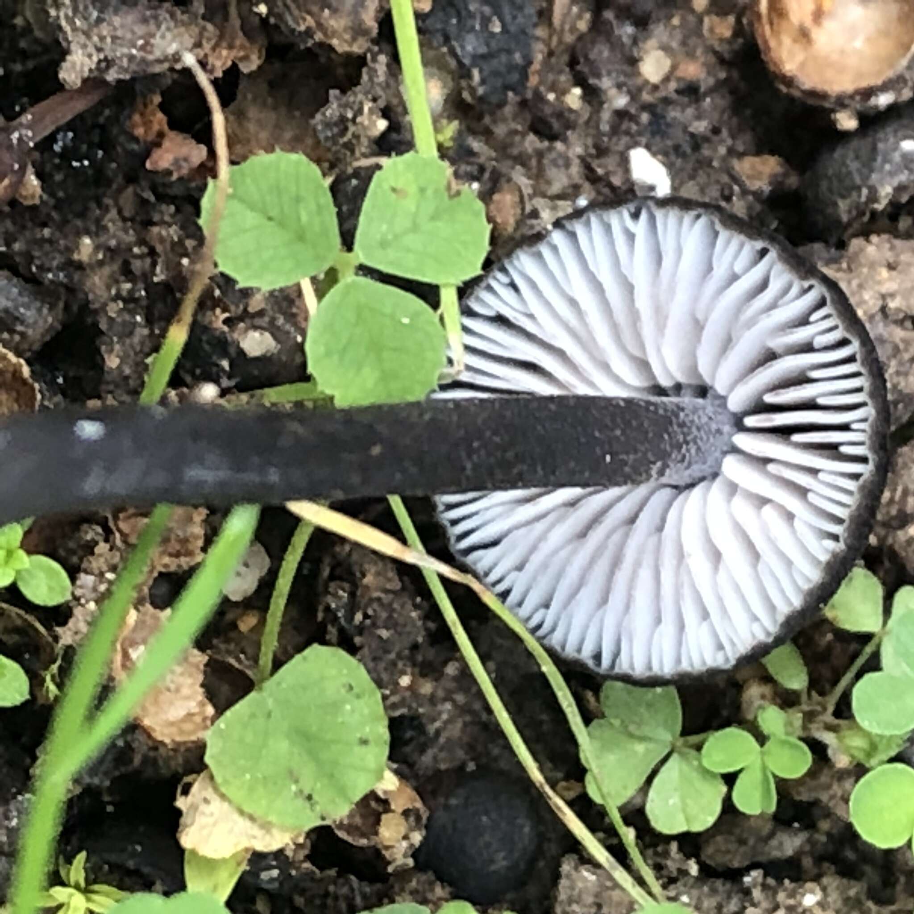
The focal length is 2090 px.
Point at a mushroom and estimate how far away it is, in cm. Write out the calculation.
Location: (681, 348)
Opposite edges: (670, 202), (681, 674)
Apparent size = √((681 - 670)² + (674 - 202)²) = 472 px
True size ≈ 2.6 cm
Depth = focal length × true size / apparent size = 2090 × 2.6 / 472 = 11.5 cm
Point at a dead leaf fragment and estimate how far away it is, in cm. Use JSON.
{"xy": [174, 691], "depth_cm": 12.0}
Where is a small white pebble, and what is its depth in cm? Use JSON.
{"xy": [248, 573], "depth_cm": 12.4}
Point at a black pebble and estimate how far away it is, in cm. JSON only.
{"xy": [483, 836], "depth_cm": 12.2}
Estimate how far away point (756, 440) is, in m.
0.114
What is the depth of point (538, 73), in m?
0.123
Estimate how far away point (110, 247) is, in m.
0.121
